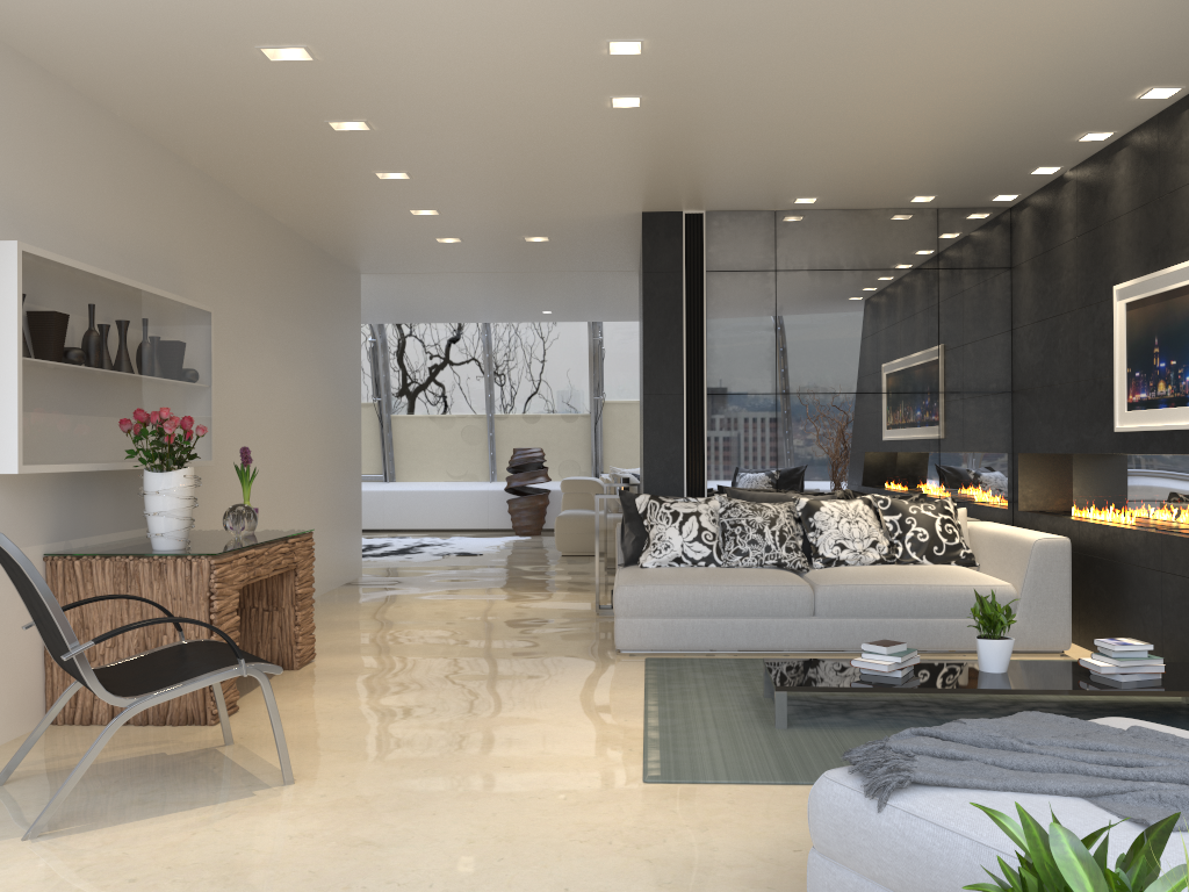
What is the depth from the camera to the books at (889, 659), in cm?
463.2
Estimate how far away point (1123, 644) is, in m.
4.517
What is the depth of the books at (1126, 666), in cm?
452.3
